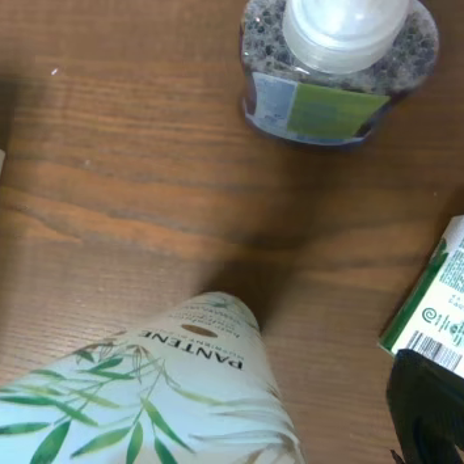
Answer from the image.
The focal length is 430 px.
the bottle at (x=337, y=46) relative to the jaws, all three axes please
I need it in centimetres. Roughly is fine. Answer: right by 6 cm; up by 7 cm; forward by 9 cm
